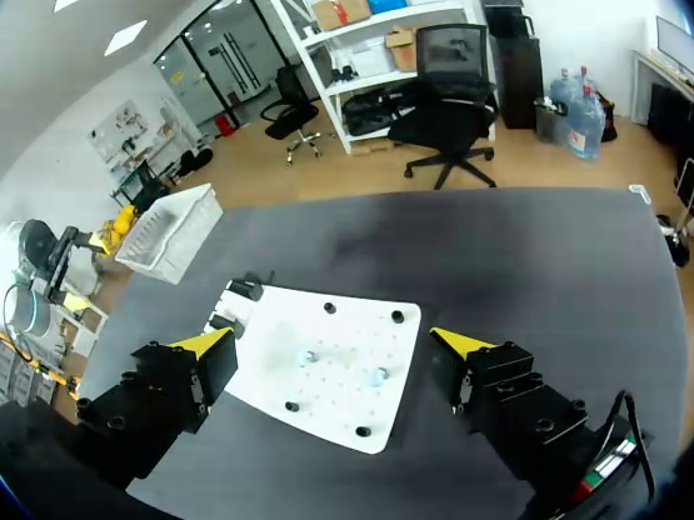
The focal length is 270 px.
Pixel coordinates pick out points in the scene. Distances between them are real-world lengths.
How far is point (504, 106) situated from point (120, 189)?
4.328m

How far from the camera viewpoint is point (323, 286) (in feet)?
1.112

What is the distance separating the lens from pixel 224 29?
2.494 m

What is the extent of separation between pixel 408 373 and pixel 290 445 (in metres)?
0.144

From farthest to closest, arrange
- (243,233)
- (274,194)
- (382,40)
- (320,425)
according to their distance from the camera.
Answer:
(274,194) → (382,40) → (243,233) → (320,425)

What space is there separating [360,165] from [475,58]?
1.144 metres

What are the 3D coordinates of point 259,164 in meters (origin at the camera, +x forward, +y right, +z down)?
(2.603, -0.939, -1.019)

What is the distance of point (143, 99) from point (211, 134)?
1.649 metres

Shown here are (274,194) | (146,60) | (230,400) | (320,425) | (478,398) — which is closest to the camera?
(478,398)

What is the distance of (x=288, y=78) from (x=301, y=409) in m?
2.463

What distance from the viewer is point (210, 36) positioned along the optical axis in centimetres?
259.6

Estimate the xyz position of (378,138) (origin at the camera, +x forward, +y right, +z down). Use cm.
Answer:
(199.4, 26.1, -99.2)

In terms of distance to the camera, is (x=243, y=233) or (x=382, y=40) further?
(x=382, y=40)

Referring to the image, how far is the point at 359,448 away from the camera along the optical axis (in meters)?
0.199

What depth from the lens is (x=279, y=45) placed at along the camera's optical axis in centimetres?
272.8

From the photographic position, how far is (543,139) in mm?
1350

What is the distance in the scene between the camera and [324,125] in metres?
2.650

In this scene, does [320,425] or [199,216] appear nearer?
[320,425]

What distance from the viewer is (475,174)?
130.9cm

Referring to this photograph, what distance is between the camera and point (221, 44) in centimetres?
272.2

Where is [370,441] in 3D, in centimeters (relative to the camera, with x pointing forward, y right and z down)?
(20.0, 2.3, 16.7)

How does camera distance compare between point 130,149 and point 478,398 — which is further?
point 130,149

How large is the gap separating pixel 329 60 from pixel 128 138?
3669 millimetres
